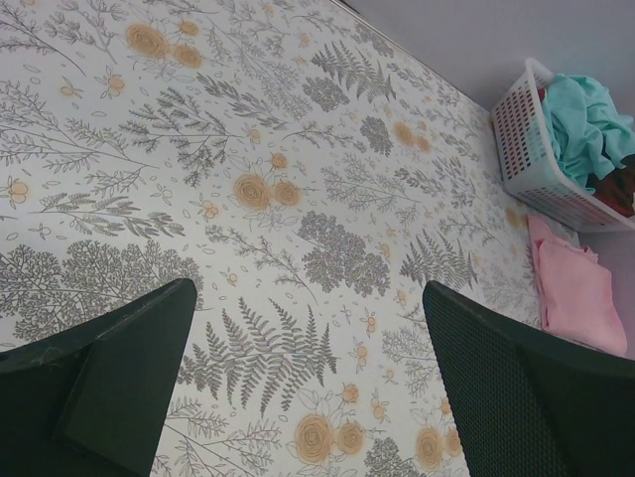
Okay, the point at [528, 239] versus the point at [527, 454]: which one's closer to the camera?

The point at [527, 454]

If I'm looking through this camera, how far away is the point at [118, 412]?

0.093 m

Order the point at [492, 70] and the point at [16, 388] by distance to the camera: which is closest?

The point at [16, 388]

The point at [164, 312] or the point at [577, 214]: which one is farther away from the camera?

The point at [577, 214]

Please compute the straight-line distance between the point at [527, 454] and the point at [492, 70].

0.795 m

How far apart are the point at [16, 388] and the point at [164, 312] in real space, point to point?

0.060 m

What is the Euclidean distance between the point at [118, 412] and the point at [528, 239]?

0.727 m

